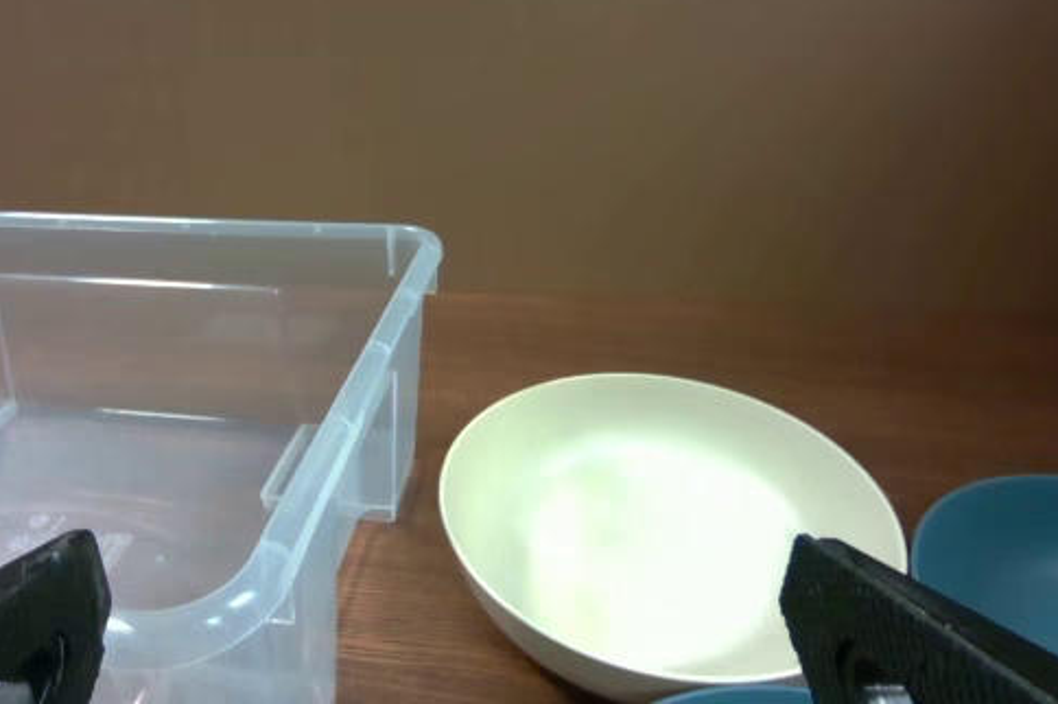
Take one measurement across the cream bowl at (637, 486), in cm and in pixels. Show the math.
Physical span ≈ 19.1 cm
Opposite edges: (460, 557), (889, 500)
Apparent span = √((889 - 460)² + (557 - 500)²) = 433 px
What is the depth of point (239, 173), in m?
0.62
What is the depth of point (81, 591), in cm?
8.8
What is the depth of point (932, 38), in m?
0.51
